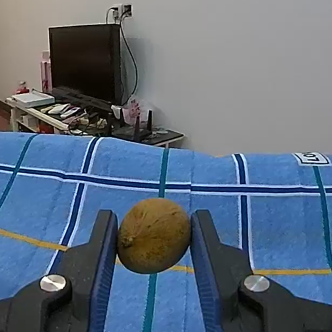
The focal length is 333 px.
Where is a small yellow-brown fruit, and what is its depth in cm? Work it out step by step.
Position in the image: (154, 243)
Edges: (154, 197), (154, 274)
Span in the image = 274 − 197 = 77 px
Real span ≈ 2.7 cm
Depth = focal length × real span / span in the image = 333 × 2.7 / 77 = 11.7 cm
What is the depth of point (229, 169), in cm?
30.7
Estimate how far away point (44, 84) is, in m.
2.461
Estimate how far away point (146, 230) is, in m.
0.109
